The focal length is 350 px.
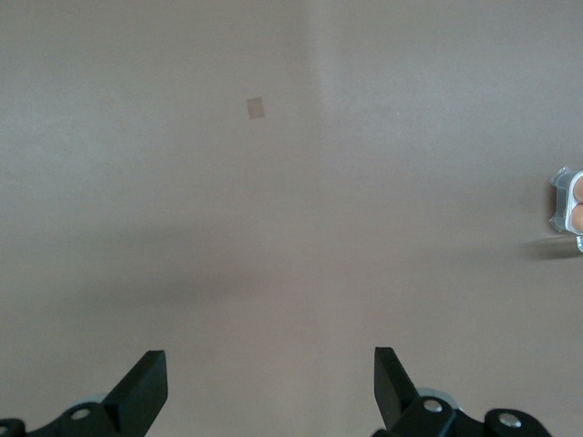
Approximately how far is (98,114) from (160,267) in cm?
25.1

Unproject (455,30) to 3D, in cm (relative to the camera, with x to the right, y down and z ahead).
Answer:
(24.0, -28.5, 52.0)

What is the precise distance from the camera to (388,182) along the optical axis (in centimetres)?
55.7

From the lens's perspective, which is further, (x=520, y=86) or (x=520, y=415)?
(x=520, y=86)

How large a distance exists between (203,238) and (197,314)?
13.0 cm

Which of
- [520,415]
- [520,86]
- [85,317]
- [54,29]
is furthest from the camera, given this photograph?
[85,317]

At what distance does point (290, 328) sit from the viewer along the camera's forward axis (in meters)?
0.594

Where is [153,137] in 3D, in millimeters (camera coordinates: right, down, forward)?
(-214, -130, 533)

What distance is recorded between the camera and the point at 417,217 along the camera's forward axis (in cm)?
56.8

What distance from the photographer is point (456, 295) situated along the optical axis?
1.948ft

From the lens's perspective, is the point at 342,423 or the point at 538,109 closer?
the point at 538,109

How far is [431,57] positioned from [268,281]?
42.8 cm

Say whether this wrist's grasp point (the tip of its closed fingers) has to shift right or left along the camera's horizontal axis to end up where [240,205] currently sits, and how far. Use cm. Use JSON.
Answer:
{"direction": "left", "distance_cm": 7.5}

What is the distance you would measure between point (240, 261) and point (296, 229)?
0.344 ft

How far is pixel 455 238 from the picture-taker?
576mm

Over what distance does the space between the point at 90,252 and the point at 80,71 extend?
275 millimetres

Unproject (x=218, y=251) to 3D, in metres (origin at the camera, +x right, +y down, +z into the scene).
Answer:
(-0.122, 0.047, 0.567)

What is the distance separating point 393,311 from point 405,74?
1.248 ft

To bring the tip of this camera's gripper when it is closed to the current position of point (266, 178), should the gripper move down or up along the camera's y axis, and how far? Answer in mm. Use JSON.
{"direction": "up", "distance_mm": 130}

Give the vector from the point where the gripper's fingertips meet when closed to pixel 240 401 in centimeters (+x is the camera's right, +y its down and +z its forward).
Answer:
(-8.3, 25.3, 45.1)

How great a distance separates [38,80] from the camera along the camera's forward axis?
0.514 meters

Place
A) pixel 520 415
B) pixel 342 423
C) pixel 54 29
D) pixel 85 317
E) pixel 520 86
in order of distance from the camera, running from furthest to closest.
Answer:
pixel 342 423 → pixel 85 317 → pixel 520 86 → pixel 54 29 → pixel 520 415

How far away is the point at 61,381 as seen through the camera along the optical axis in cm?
59.8

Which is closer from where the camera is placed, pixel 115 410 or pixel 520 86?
pixel 115 410

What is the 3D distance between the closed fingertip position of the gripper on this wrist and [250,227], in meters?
0.406

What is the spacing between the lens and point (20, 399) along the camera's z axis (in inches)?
23.67

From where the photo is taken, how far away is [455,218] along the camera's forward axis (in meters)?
0.570
